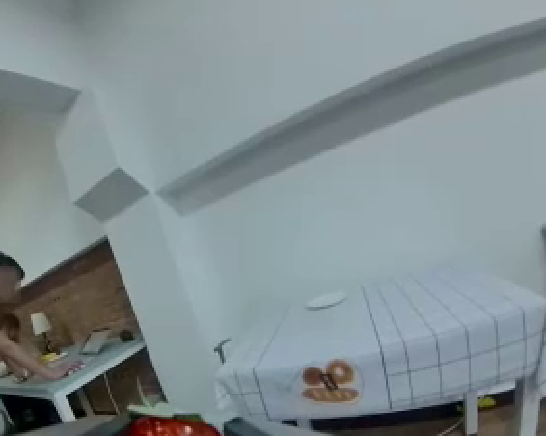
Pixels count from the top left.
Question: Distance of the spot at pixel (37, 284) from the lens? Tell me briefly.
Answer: It's 1.88 metres away.

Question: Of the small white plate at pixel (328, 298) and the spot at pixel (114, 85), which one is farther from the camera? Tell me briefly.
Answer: The spot at pixel (114, 85) is farther.

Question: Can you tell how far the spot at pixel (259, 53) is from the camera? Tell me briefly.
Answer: Roughly 1.20 metres.

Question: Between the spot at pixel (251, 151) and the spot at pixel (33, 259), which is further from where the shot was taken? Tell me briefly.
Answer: The spot at pixel (33, 259), it's more distant.

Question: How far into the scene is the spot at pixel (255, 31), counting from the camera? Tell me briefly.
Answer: That's 1.21 metres.

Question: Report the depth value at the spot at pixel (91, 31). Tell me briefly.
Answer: Somewhere near 1.44 metres.

